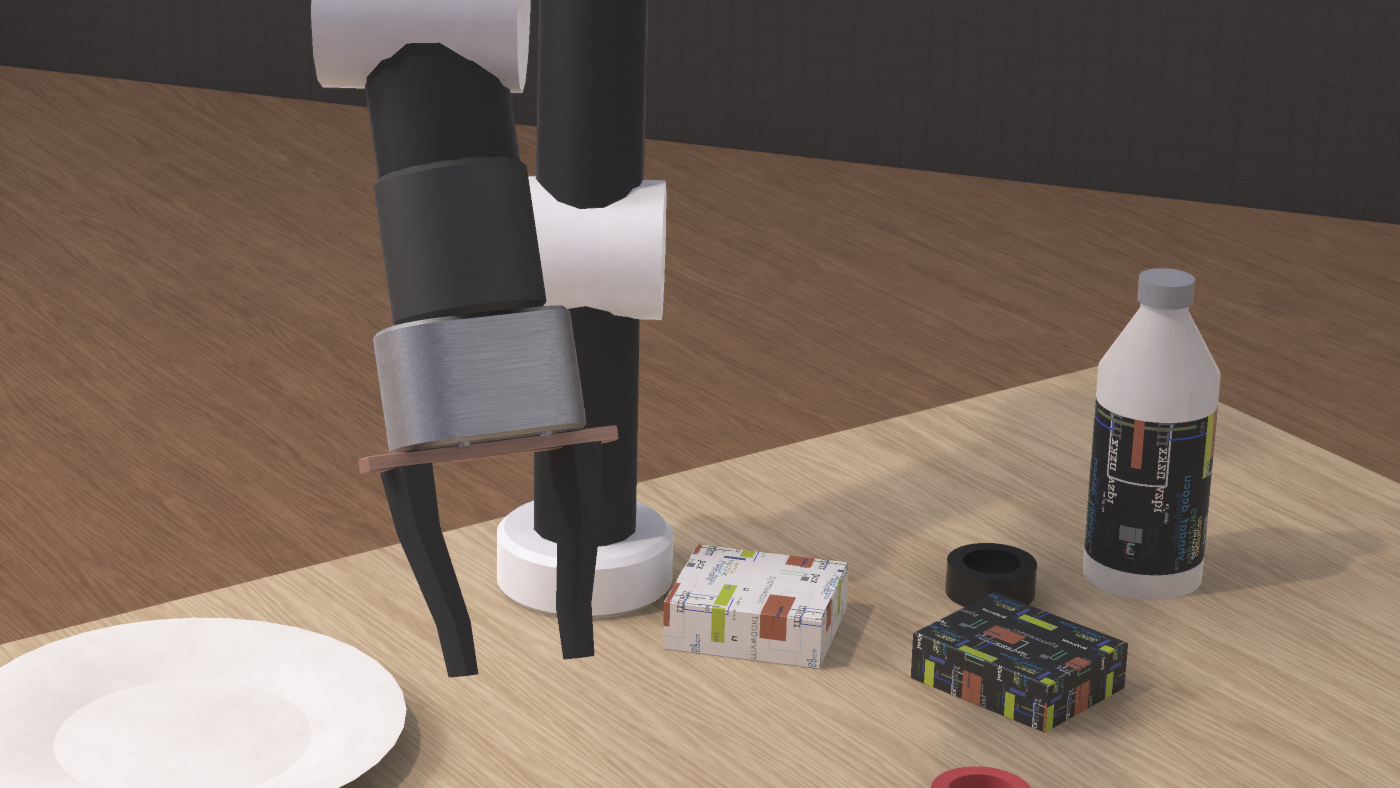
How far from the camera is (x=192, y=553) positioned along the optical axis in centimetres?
329.4

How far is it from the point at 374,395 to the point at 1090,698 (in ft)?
7.18

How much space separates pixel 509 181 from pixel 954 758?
0.47 metres

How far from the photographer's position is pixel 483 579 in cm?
174.3

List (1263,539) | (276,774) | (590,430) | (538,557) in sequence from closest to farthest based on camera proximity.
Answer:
(590,430), (276,774), (538,557), (1263,539)

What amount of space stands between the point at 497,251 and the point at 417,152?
50mm

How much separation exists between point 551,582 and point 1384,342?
2.47 meters

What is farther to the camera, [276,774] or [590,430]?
[276,774]

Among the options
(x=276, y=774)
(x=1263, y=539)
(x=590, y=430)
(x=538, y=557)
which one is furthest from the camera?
(x=1263, y=539)

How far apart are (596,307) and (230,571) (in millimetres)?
1677

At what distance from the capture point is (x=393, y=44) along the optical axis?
1.23 m

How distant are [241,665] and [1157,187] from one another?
9.947ft

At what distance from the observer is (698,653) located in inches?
65.51

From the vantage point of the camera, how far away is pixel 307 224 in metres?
4.29

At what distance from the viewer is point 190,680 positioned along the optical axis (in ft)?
5.29

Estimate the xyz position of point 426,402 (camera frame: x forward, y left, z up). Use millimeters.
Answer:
(1213, 105, -3)

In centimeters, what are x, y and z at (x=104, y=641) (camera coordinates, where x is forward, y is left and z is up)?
(162.8, 30.8, -12.8)

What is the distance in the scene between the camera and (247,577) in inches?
127.67

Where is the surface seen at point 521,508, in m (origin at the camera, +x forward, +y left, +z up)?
(1.748, 0.099, -0.064)

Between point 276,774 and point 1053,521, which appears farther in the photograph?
point 1053,521

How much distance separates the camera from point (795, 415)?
3.69 m

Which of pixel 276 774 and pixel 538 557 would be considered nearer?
pixel 276 774

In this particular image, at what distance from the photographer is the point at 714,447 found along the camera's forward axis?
3595 mm
